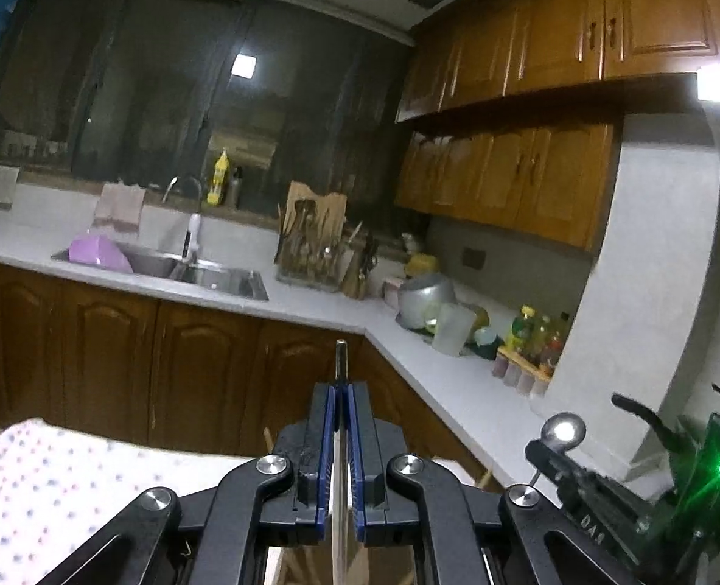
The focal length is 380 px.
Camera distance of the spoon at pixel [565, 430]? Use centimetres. 22.9 centimetres
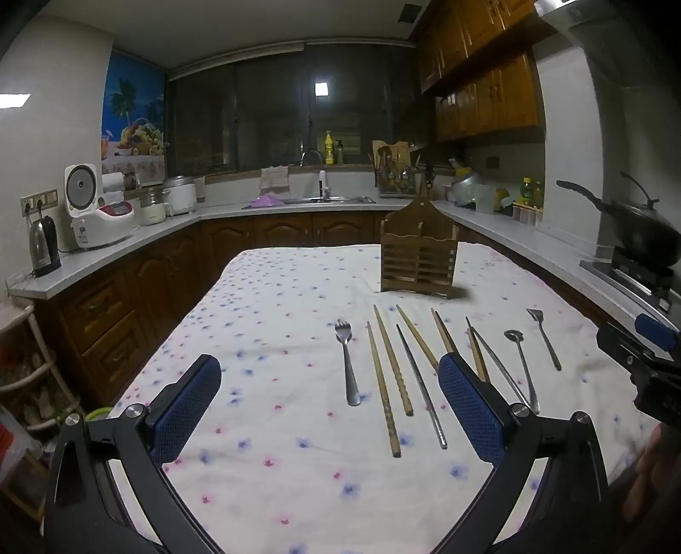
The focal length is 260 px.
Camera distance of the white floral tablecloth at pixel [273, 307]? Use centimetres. 46.3 centimetres
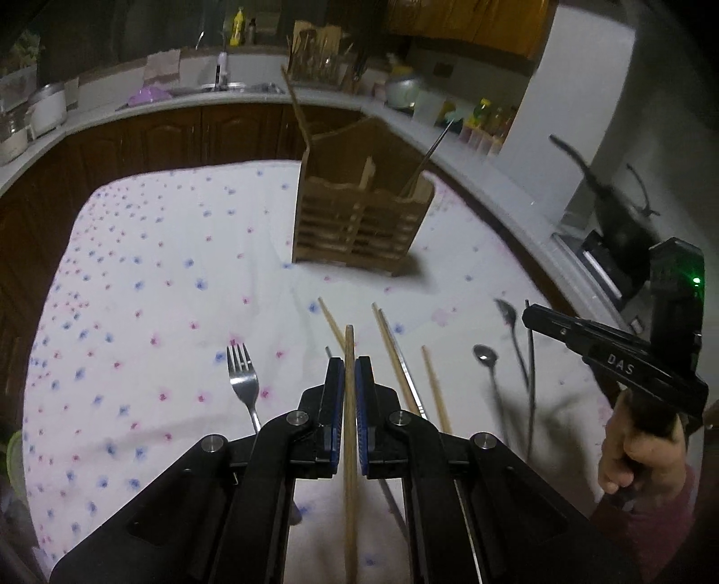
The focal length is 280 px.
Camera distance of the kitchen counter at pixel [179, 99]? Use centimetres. 79.1 centimetres
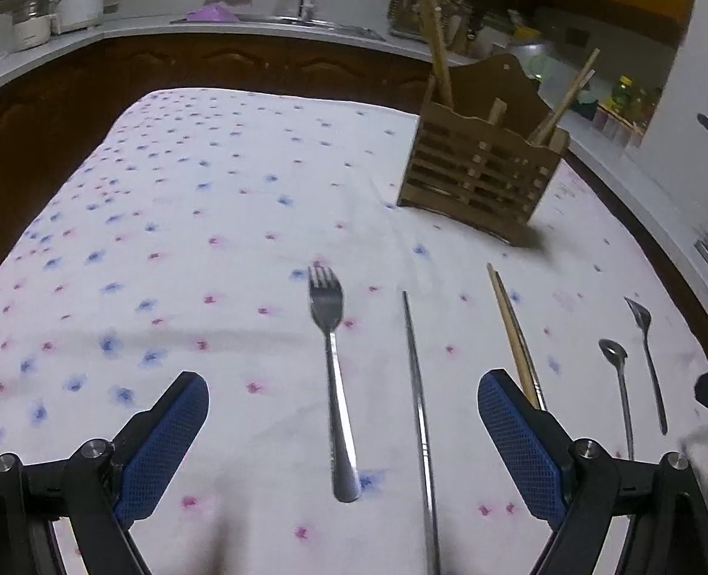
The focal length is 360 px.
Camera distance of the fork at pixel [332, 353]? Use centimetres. 22.9 centimetres
